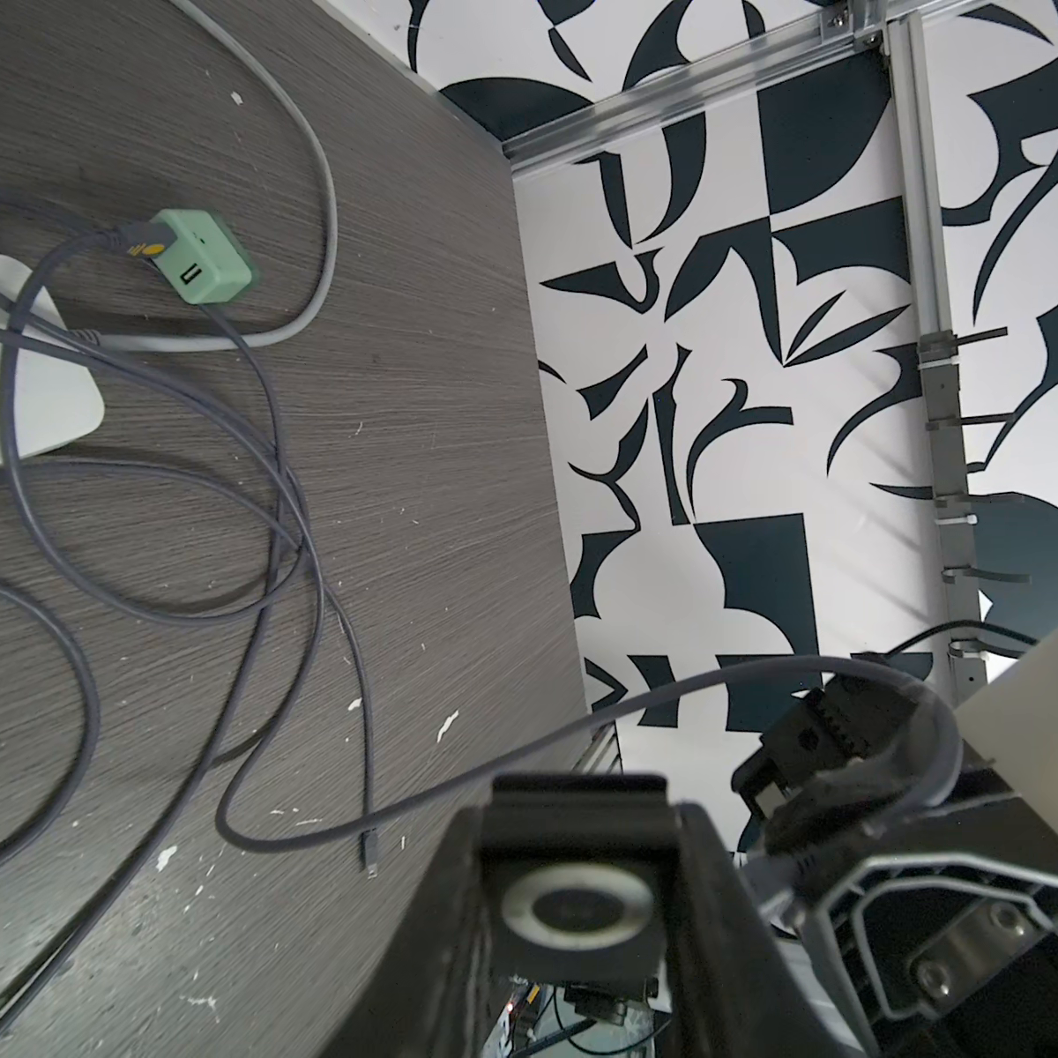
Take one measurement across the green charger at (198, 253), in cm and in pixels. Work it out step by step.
True size ≈ 4.3 cm
Edges: (166, 278), (229, 230)
Size in the image = √((229 - 166)² + (278 - 230)²) = 79 px
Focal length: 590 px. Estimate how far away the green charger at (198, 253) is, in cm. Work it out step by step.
Depth = focal length × true size / size in the image = 590 × 4.3 / 79 = 32.1 cm
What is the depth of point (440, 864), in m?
0.073
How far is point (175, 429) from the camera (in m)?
0.329
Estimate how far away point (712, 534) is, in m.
0.769
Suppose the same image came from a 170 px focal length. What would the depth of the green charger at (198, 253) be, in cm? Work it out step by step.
Depth = focal length × true size / size in the image = 170 × 4.3 / 79 = 9.3 cm
